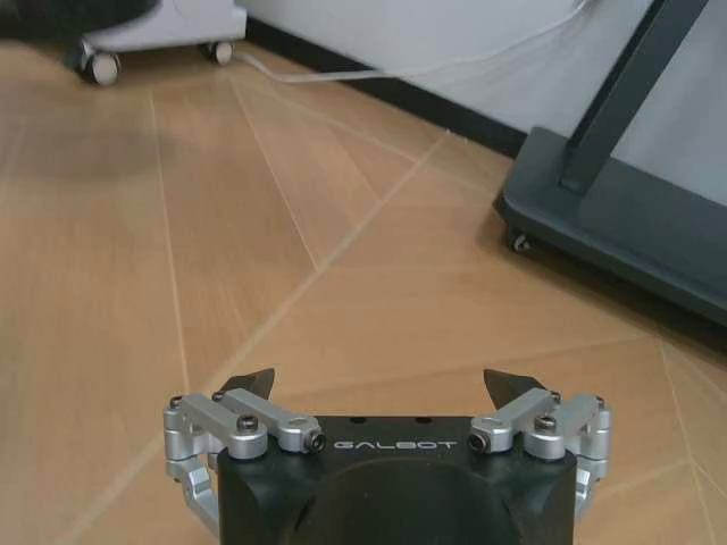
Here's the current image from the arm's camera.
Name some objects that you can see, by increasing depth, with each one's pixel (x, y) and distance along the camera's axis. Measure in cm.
black metal rolling stand: [668, 240], 58.0 cm
white wheeled cabinet: [212, 25], 77.1 cm

